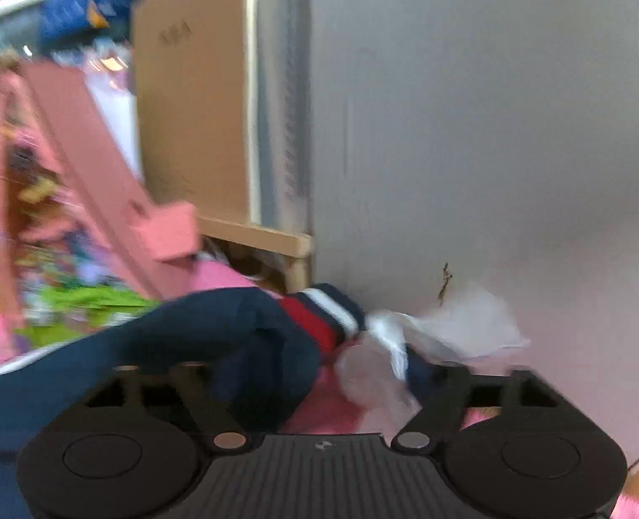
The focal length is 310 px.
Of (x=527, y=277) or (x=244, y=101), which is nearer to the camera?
(x=527, y=277)

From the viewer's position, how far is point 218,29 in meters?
0.19

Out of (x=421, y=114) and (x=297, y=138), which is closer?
(x=421, y=114)

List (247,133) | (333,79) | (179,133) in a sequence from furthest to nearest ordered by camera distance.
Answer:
(179,133)
(247,133)
(333,79)

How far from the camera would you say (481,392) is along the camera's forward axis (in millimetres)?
72

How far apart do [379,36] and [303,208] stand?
131mm

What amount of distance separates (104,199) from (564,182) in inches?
9.76

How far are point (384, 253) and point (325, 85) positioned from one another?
11.8 cm

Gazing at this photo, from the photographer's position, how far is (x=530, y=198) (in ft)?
0.41

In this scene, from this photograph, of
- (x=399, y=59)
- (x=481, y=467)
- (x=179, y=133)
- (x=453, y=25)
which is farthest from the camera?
(x=179, y=133)

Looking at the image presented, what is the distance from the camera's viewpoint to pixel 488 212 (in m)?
0.15

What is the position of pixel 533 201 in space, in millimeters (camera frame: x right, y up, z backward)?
(104, 30, -126)

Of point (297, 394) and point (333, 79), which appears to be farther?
point (333, 79)

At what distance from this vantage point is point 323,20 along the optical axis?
162 mm

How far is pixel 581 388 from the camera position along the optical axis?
125 mm

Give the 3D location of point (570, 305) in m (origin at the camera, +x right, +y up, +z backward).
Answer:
(0.132, -0.022, -0.125)

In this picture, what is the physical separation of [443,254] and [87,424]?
180 millimetres

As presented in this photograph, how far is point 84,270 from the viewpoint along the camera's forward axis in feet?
0.55

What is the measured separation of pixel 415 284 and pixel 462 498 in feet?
0.53

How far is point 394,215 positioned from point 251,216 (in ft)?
0.34

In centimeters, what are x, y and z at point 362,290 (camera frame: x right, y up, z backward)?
(3.1, -2.2, -22.4)

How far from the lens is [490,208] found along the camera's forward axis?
0.472 ft

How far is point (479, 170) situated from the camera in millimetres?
141
